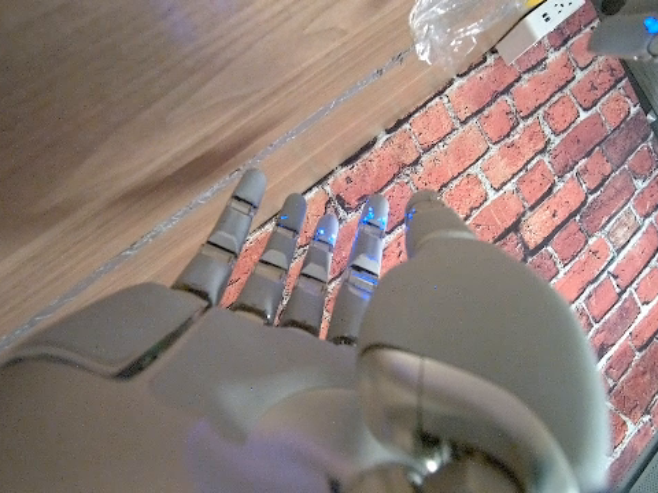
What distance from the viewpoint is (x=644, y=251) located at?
27.44 inches

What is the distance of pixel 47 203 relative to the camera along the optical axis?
0.113 m

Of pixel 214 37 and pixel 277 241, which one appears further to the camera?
pixel 277 241

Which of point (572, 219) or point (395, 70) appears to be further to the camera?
point (572, 219)

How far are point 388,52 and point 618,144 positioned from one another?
0.768 m

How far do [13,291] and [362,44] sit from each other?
22.5cm

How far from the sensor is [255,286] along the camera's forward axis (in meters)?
0.120

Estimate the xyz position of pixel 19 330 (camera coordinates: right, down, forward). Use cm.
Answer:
(-19.7, 5.0, 18.9)

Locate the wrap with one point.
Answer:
(464, 25)

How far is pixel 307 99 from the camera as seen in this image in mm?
202

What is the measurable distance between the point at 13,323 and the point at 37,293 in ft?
0.102

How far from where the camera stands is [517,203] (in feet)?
2.018

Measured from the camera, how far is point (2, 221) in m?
0.104

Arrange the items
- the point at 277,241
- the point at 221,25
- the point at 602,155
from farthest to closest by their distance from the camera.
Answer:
the point at 602,155
the point at 277,241
the point at 221,25

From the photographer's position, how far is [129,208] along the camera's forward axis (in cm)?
15.9

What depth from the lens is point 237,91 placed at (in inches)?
5.46

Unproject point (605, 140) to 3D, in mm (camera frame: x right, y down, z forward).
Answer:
(611, -217, 691)

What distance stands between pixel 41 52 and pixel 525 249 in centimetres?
70.9
